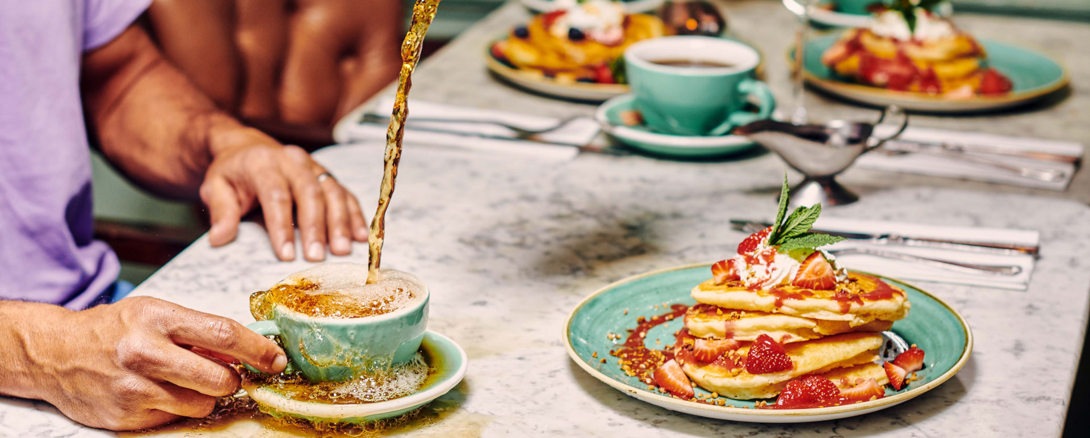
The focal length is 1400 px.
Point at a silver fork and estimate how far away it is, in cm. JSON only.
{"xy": [925, 260], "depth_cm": 102.2}
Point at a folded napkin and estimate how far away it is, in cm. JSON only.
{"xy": [476, 132], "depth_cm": 131.2}
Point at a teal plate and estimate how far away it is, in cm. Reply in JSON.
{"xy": [675, 290], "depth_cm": 97.1}
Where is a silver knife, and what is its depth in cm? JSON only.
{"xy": [913, 241], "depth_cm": 105.0}
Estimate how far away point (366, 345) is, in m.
0.816
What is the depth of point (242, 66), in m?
1.755
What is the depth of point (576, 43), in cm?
147.7
